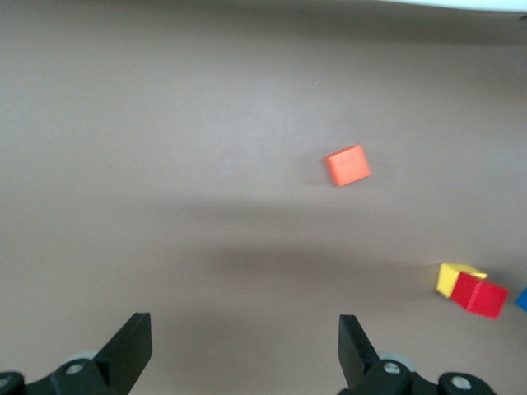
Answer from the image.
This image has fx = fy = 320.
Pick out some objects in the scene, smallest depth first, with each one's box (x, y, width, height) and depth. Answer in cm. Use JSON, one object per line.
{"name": "red cube", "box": [451, 272, 58, 47], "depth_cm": 46.8}
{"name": "orange cube", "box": [325, 145, 46, 41], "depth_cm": 50.6}
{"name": "yellow cube", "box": [436, 263, 51, 36], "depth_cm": 54.5}

